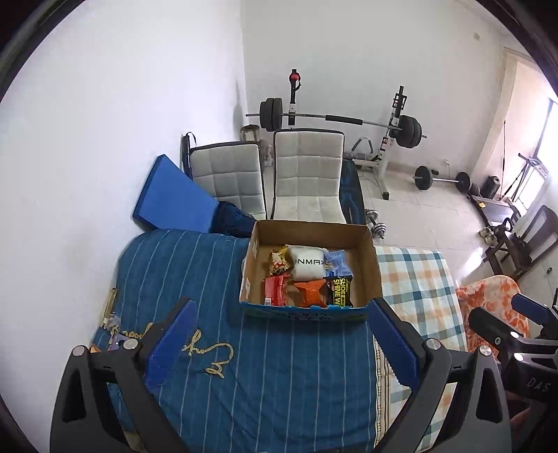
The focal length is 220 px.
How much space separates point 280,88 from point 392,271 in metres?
2.00

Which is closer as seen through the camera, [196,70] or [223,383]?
[223,383]

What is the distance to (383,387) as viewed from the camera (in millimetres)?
405

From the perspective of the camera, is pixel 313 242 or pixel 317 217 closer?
pixel 313 242

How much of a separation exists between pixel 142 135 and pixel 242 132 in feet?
4.61

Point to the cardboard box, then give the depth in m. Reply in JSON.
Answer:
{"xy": [370, 265], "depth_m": 0.559}

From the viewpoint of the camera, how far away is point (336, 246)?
679mm

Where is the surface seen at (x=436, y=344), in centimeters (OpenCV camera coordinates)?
(6.8, 4.7, 6.6)

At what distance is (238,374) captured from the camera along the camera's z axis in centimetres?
44.6

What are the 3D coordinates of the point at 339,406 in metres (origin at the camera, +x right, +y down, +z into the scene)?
(0.145, 0.415, 0.387)

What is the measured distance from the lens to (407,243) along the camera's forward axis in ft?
5.28

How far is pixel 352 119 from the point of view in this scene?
1635mm

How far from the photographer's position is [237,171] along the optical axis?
1060 mm

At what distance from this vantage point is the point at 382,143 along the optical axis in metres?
1.94

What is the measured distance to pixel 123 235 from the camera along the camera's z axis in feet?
2.04

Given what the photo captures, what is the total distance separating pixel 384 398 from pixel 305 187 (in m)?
1.16

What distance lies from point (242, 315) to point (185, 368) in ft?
0.73

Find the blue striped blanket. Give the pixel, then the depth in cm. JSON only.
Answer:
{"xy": [279, 366], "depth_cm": 46.4}

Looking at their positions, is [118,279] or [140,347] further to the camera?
[118,279]
